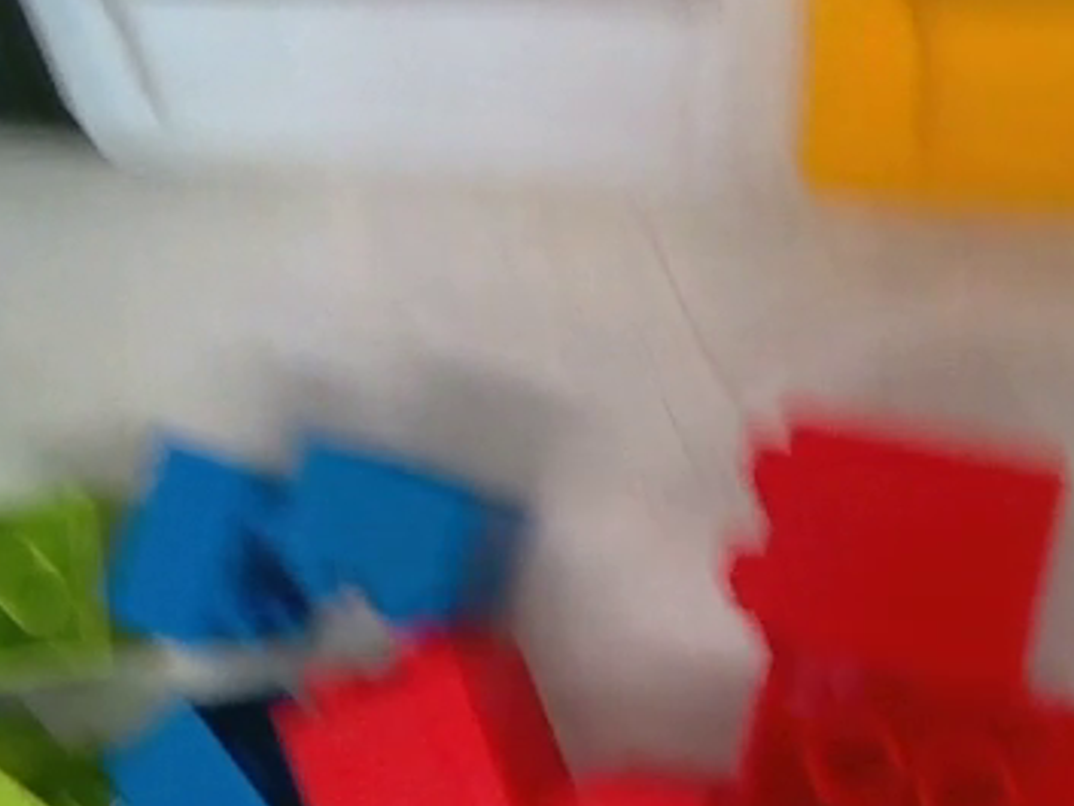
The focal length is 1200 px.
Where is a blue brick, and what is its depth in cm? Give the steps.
Pixel: (196, 576)
Endpoints: (191, 643), (249, 470)
Size in the image = √((249 − 191)² + (643 − 470)²) = 182 px
True size ≈ 2.9 cm
Depth = focal length × true size / size in the image = 1200 × 2.9 / 182 = 19.1 cm
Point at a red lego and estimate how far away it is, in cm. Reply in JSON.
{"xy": [427, 764], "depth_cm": 17.8}
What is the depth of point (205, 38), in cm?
18.3
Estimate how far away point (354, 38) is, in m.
0.176
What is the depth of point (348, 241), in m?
0.222
